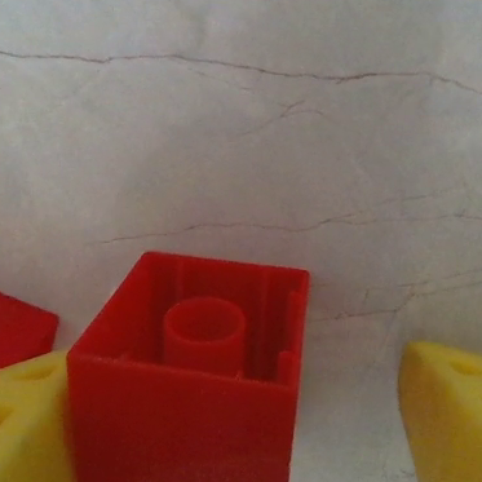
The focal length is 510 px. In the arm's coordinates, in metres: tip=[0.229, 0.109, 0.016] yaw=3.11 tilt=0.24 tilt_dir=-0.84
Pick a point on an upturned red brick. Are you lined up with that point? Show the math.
Upturned red brick: pixel (185, 377)
Going straight down, the gripper lands at: (251, 370)
Gap right in the picture ≈ -0.005 m
Gap up in the picture ≈ 0.015 m
Picture right, in the arm's axes = (cos(yaw), sin(yaw)) = (cos(3.11), sin(3.11)) = (-1.000, 0.032)
Picture up, in the arm's axes = (-sin(yaw), cos(yaw)) = (-0.032, -1.000)
Move = gap right · picture right + gap up · picture up = -0.005 · (-1.000, 0.032) + 0.015 · (-0.032, -1.000) = (0.005, -0.015) m
Goal = tip + move = (0.229, 0.109) + (0.005, -0.015) = (0.234, 0.094) m
Length of the move = √(0.005² + (-0.015)²) = 0.016 m
Lined up (within 0.02 m)? 0.016 < 0.02, so yes
